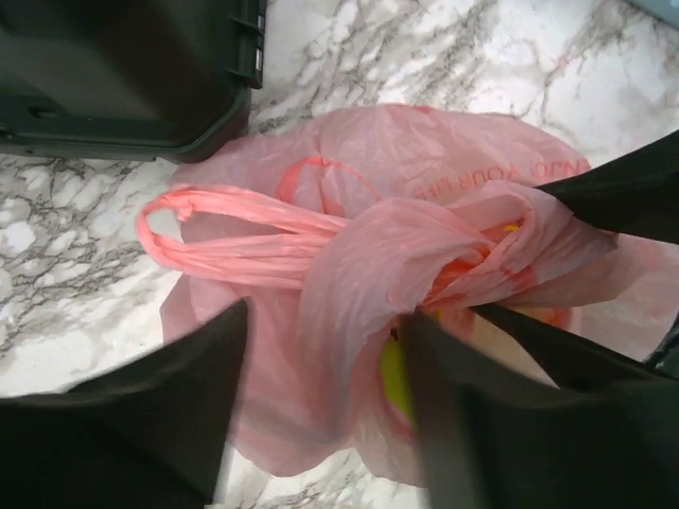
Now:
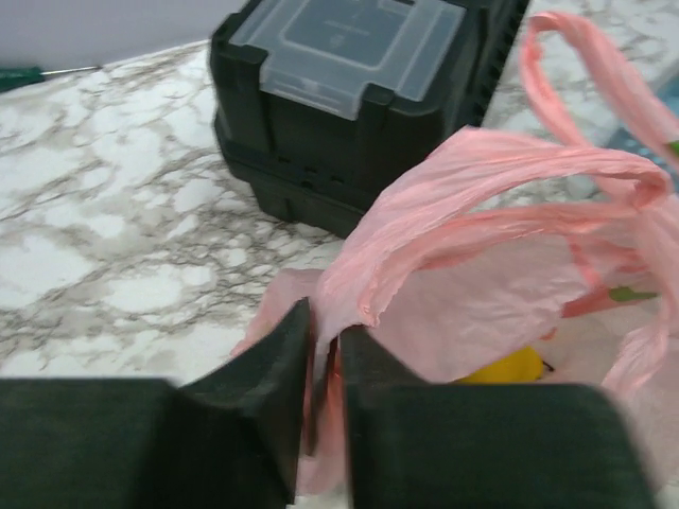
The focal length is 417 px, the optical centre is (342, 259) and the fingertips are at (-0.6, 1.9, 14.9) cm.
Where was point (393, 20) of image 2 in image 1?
out of view
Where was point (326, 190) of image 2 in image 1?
[37, 129]
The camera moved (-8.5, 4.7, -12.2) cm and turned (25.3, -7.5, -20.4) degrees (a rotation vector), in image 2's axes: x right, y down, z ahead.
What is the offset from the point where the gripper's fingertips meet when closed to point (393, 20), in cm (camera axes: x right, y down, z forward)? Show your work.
Match in image 1: out of view, so can't triangulate
Estimated depth ≈ 29.6 cm
Right of the camera ≈ 3.6 cm
Down from the camera ≈ -17.2 cm
Offset = (right, down, depth) − fingertips = (3.6, -17.2, 29.6) − (-0.6, 1.9, 14.9) = (4.2, -19.1, 14.7) cm
If I closed now, would that point be between the fingertips? no
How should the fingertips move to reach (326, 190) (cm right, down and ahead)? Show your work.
Match in image 1: (37, 129)
Lens distortion: small
Corrected for the turn = (37, 129) rotated by (-25.3, 7.5, 20.4) degrees = (156, 242)
Disparity in x = 156 − 326 = -170 px
Pixels from centre = 156 − 342 = -186 px
Depth = (focal length × move right − pixels from centre × move ahead) ÷ disparity = (417 × (-8.5) − (-186) × (-12.2)) ÷ (-170) = (-3544.5 − 2269.2) ÷ (-170) = -5813.7 ÷ (-170) = 34.2 cm
Right of the camera = (x − centre x) × depth ÷ focal length = (326 − 342) × 34.2 ÷ 417 = -1.3 cm
Down from the camera = (y − centre y) × depth ÷ focal length = (190 − 259) × 34.2 ÷ 417 = -5.7 cm
Offset = (right, down, depth) − fingertips = (-1.3, -5.7, 34.2) − (-0.6, 1.9, 14.9) = (-0.7, -7.6, 19.3) cm
If I closed now, would that point be between the fingertips? no
